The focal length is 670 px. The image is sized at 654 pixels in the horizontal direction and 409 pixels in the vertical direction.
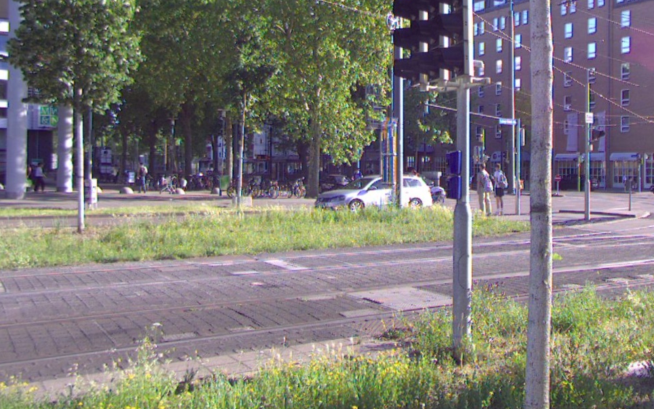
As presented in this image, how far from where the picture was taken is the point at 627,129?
69.4 meters

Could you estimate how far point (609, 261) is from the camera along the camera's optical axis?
11.6m

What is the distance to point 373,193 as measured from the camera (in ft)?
78.6

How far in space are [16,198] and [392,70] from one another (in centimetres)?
2665

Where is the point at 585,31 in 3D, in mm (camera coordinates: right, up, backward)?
(29705, 19046, -73547)

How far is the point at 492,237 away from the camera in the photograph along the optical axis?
50.7 ft

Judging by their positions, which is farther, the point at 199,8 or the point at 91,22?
the point at 199,8

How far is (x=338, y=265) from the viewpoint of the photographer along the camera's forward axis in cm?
1082

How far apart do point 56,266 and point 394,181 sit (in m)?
12.9

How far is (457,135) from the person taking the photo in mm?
5740

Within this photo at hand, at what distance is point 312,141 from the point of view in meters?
38.6

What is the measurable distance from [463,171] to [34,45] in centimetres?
1184

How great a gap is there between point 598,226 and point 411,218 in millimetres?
5293

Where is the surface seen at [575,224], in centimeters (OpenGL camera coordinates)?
(708, -56, -1858)

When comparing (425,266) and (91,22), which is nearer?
(425,266)

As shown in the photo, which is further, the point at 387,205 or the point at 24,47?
the point at 387,205

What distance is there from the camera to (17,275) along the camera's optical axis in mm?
9793

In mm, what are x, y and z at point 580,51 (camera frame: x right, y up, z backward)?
(29371, 16968, -74319)

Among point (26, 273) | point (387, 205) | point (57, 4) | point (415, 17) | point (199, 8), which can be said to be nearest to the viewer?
point (415, 17)

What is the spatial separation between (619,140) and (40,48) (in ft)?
222

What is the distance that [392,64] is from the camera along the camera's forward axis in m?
6.01

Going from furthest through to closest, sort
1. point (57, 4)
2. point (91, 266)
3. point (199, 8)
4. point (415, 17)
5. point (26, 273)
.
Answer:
point (199, 8)
point (57, 4)
point (91, 266)
point (26, 273)
point (415, 17)

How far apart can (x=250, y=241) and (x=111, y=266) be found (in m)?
3.90
